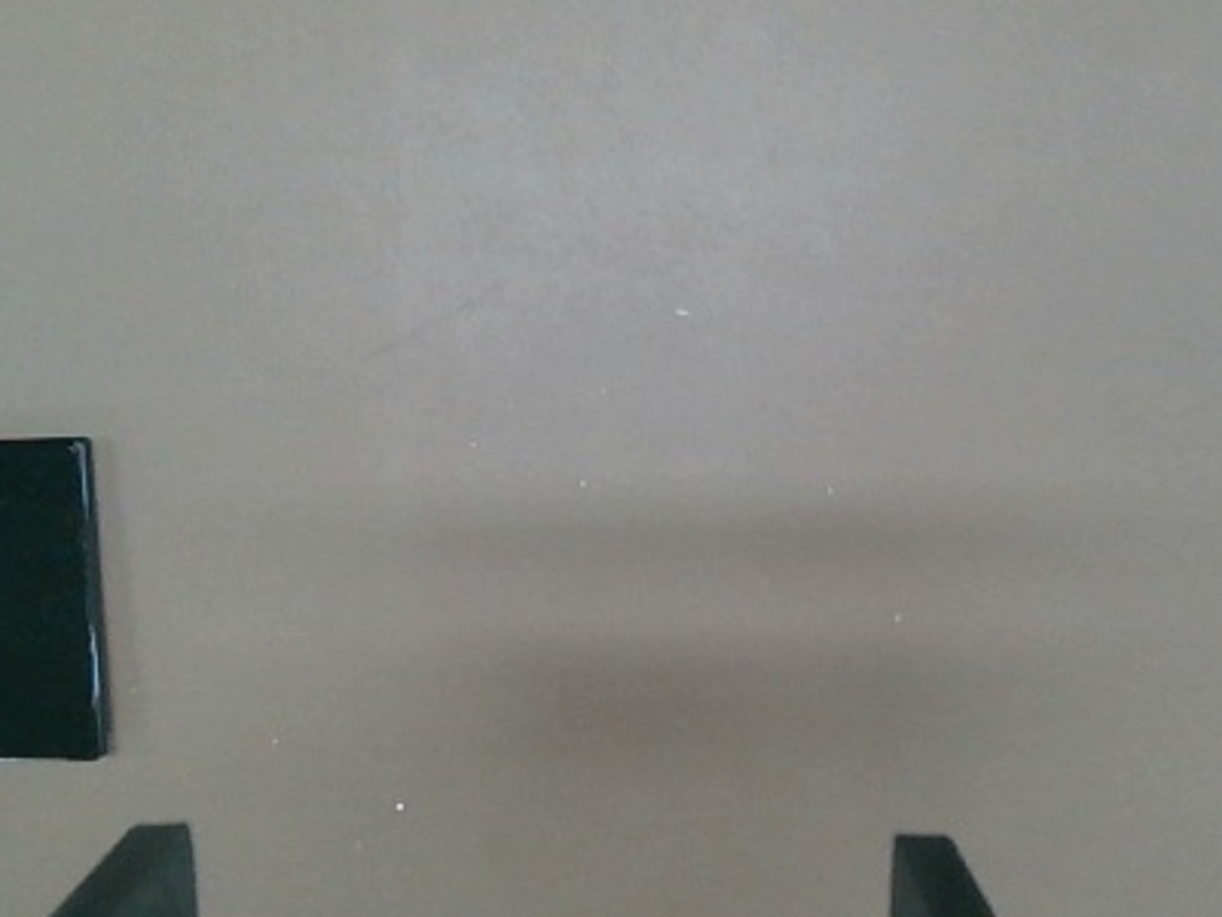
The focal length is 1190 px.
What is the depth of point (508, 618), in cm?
57.1
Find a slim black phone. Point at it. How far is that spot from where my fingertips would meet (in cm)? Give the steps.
Where the fingertips would meet: pixel (556, 860), depth ≈ 16.4 cm
Slim black phone: pixel (25, 600), depth ≈ 56.8 cm
Forward = object depth − fingertip depth = 56.8 − 16.4 = 40.4 cm
Right of the fingertips ≈ -28.3 cm
Down from the fingertips ≈ 2.3 cm
Distance = √(forward² + right² + down²) = √(40.4² + (-28.3)² + 2.3²) = 49.4 cm
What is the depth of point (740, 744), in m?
0.573
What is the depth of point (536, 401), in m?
0.562
